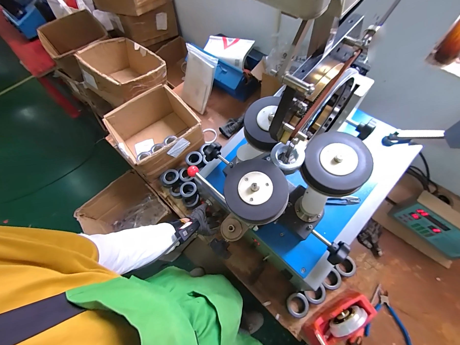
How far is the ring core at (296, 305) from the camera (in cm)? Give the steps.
Edge pixels: (297, 292), (297, 318)
Actual size ≈ 8.6 cm
Size in pixels = 318 − 292 = 26 px
Focal length ≈ 200 px
Depth = focal length × actual size ÷ size in pixels = 200 × 8.6 ÷ 26 = 66.2 cm
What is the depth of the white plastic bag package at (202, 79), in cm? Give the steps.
Edge pixels: (186, 43), (202, 114)
Actual size ≈ 37.0 cm
Size in pixels = √((202 − 186)² + (114 − 43)²) = 73 px
Depth = focal length × actual size ÷ size in pixels = 200 × 37.0 ÷ 73 = 101.4 cm
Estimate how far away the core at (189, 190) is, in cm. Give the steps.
Edge pixels: (179, 189), (196, 189)
Actual size ≈ 7.1 cm
Size in pixels = 196 − 179 = 17 px
Depth = focal length × actual size ÷ size in pixels = 200 × 7.1 ÷ 17 = 83.5 cm
